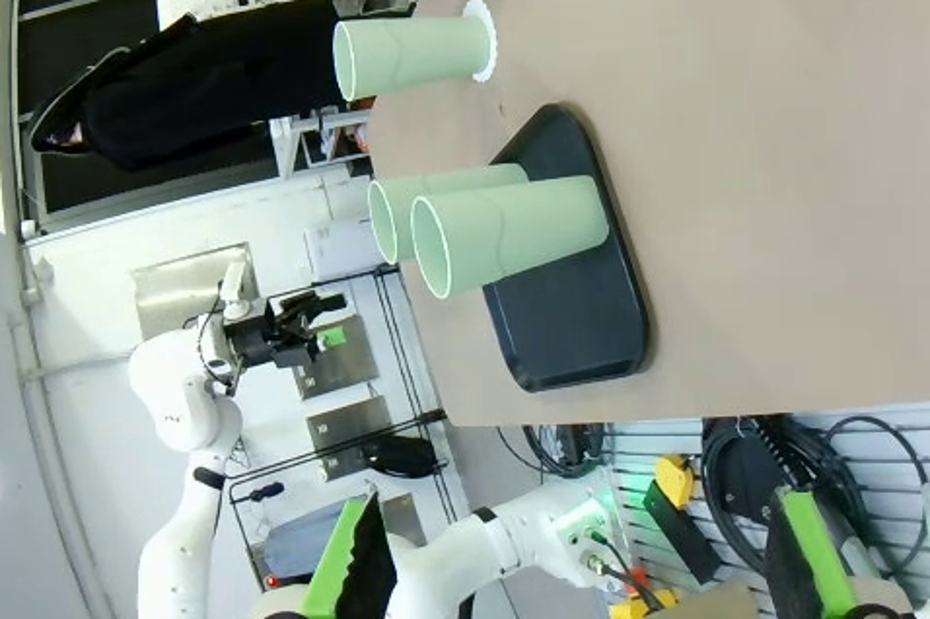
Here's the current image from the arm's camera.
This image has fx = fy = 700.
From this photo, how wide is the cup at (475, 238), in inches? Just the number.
2.8
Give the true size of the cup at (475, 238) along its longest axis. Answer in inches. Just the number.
6.6
